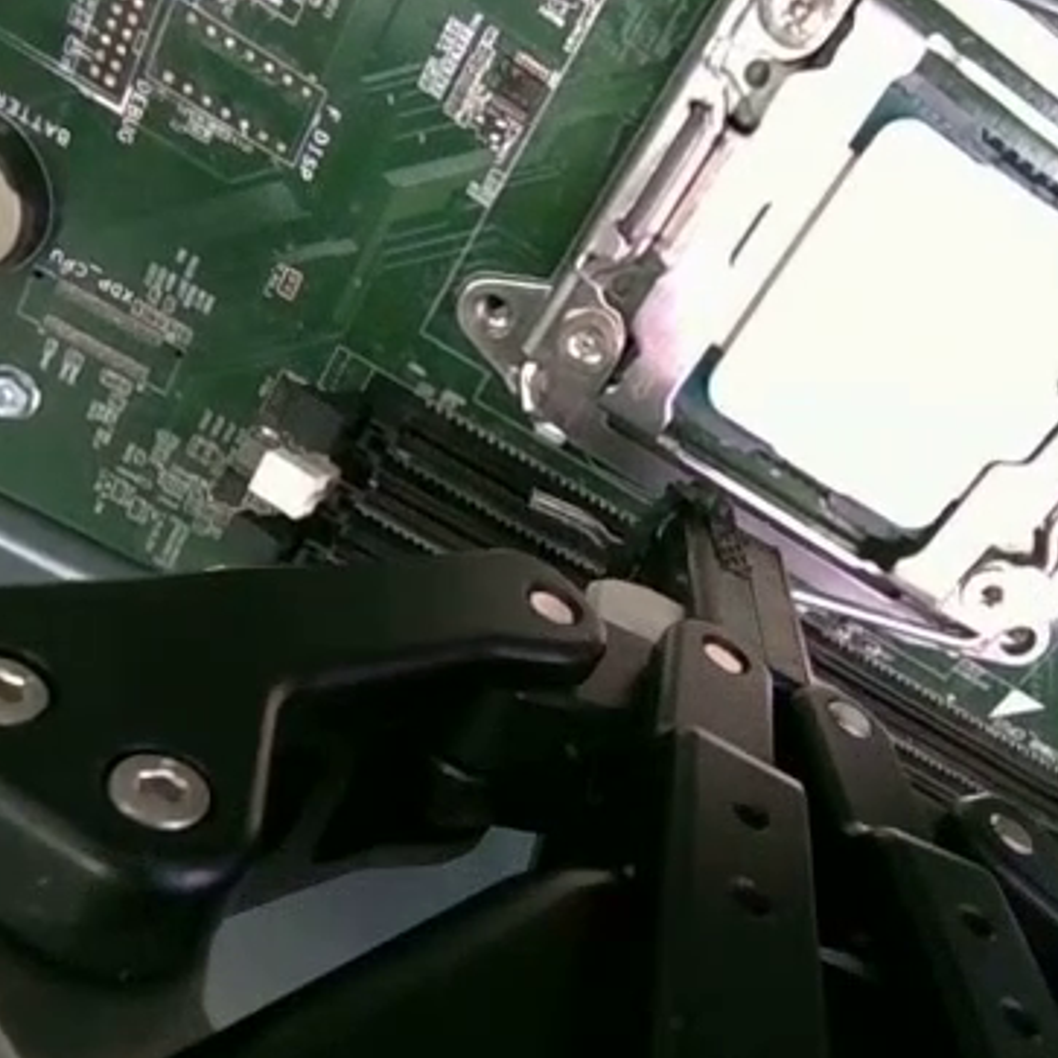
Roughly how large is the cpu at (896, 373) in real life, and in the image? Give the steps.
Real size ≈ 4.4 cm
Edges: (820, 482), (1025, 191)
Size in the image = √((1025 - 820)² + (482 - 191)²) = 356 px
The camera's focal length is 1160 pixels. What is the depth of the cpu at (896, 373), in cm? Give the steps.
Depth = focal length · real size / size in the image = 1160 · 4.4 / 356 = 14.3 cm
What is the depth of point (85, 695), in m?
0.08
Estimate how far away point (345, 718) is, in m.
0.10
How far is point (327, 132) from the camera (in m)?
0.15
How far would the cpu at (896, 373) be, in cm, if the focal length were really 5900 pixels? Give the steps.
Depth = focal length · real size / size in the image = 5900 · 4.4 / 356 = 72.9 cm
